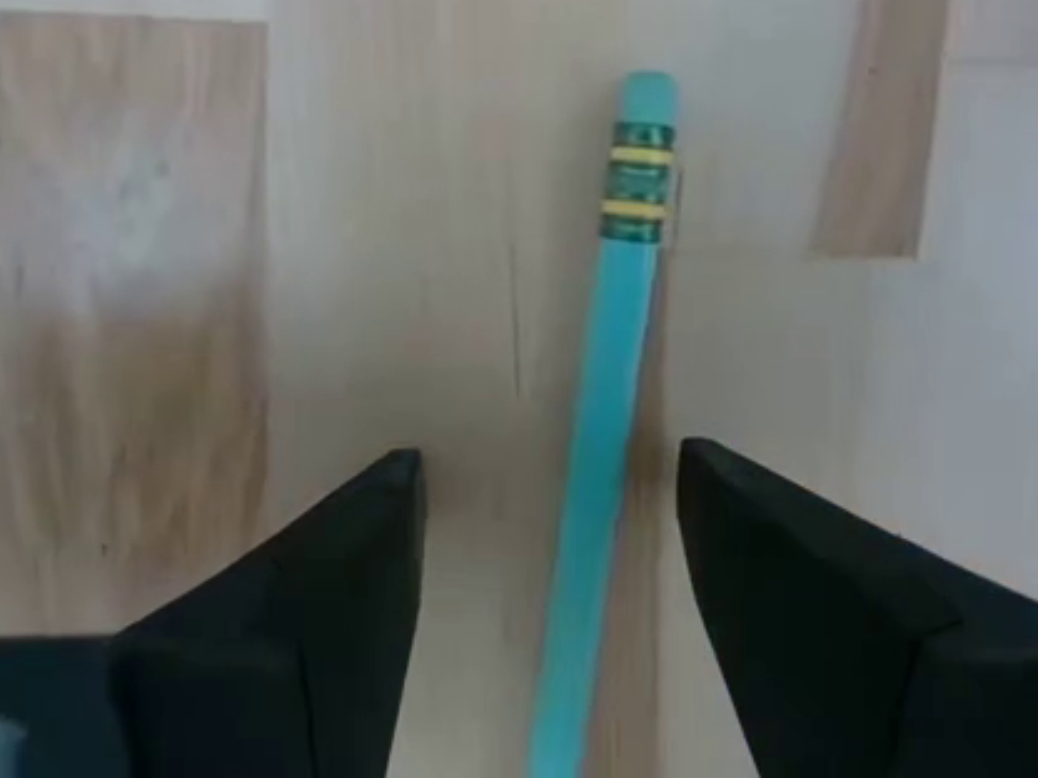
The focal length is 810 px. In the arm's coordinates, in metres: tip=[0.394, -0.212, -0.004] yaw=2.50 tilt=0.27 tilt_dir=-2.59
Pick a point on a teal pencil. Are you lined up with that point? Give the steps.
Teal pencil: at (645, 130)
Going straight down, the gripper lands at: (547, 478)
Offset right in the picture ≈ 0.009 m
Offset up in the picture ≈ 0.044 m
Picture right, in the arm's axes = (cos(yaw), sin(yaw)) = (cos(2.50), sin(2.50)) = (-0.801, 0.598)
Picture up, in the arm's axes = (-sin(yaw), cos(yaw)) = (-0.598, -0.801)
Move = offset right × picture right + offset up × picture up = 0.009 × (-0.801, 0.598) + 0.044 × (-0.598, -0.801) = (-0.034, -0.030) m
Goal = tip + move = (0.394, -0.212) + (-0.034, -0.030) = (0.360, -0.242) m
Distance to move = √((-0.034)² + (-0.030)²) = 0.045 m
Lined up (within 0.02 m)? 0.045 ≥ 0.02, so no
